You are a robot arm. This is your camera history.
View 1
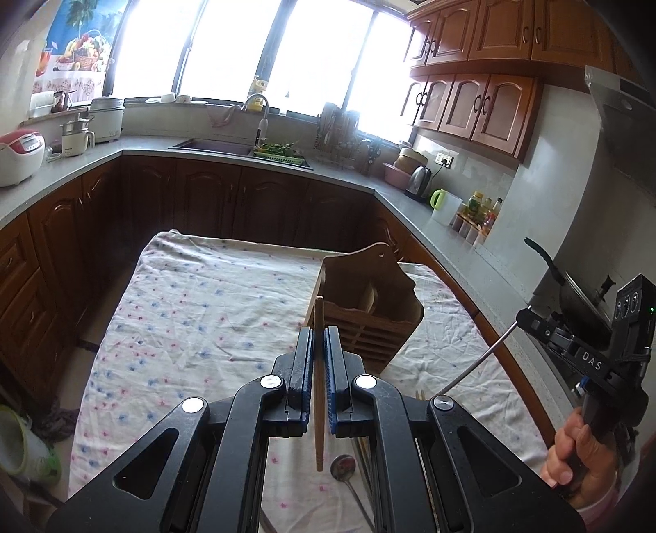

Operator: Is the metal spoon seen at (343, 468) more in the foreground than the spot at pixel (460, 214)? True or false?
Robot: True
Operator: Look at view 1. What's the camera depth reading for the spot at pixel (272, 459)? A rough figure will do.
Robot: ~227 mm
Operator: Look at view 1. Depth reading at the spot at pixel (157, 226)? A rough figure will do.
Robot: ~1236 mm
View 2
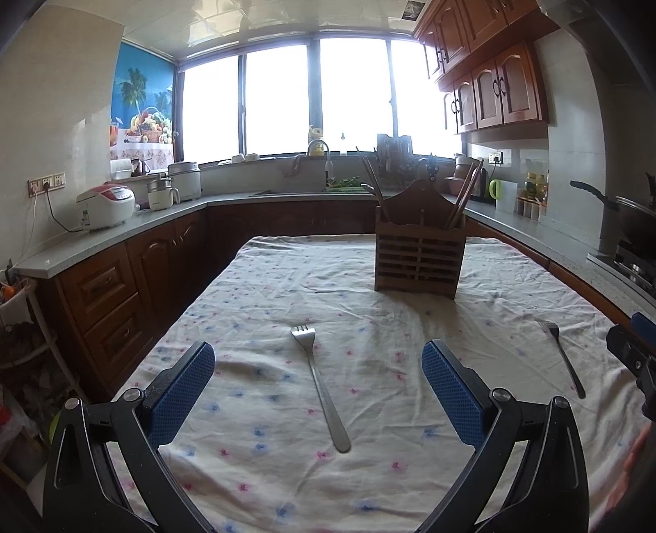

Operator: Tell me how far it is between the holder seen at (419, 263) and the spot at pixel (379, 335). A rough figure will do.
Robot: ~146 mm
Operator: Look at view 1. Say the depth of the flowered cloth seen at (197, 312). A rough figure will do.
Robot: ~379 mm
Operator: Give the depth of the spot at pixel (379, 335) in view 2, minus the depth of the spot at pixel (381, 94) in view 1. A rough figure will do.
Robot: -1339 mm
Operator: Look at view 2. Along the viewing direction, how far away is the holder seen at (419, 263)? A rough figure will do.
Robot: ~378 mm
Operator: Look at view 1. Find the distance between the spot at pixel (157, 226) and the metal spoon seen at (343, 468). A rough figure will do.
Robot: ~1458 mm
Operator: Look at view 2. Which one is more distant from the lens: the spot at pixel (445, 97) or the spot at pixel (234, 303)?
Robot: The spot at pixel (445, 97)
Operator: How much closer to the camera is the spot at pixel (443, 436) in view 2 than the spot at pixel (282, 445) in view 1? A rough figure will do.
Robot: 86 mm
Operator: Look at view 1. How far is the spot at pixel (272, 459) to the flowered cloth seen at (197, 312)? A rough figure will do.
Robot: ~257 mm
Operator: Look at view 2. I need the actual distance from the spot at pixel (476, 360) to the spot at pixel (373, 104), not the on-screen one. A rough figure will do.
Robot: ~2173 mm
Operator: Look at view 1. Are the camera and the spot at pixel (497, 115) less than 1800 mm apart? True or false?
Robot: True
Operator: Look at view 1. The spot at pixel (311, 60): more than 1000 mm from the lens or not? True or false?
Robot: True
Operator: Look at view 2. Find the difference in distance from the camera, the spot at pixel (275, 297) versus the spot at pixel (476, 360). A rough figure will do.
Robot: ~164 mm
